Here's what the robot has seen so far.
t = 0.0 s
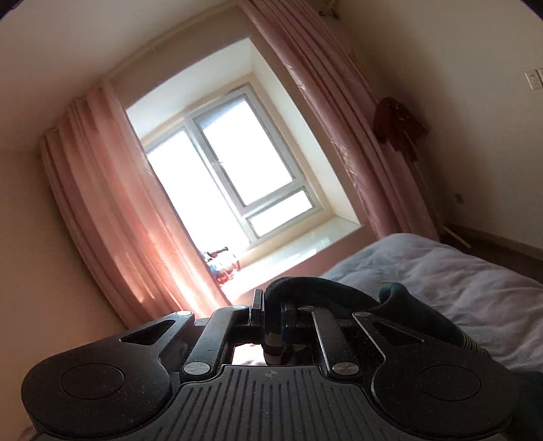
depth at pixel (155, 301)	1.73 m
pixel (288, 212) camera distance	2.53 m
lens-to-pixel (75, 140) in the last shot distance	1.48 m
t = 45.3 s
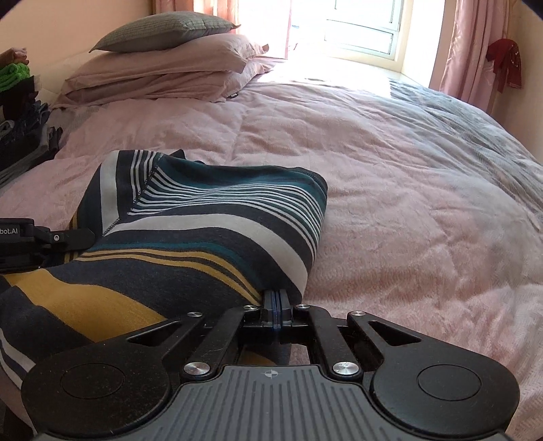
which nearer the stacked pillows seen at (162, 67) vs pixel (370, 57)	The stacked pillows seen at (162, 67)
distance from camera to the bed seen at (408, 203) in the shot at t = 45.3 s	0.28 m
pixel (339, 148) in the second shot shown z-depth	0.40 m
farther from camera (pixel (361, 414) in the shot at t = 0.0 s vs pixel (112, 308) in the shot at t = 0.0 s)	Pixel (112, 308) in the shot at t = 0.0 s
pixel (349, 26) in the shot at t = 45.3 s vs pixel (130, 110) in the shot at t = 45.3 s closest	Pixel (130, 110) in the shot at t = 45.3 s
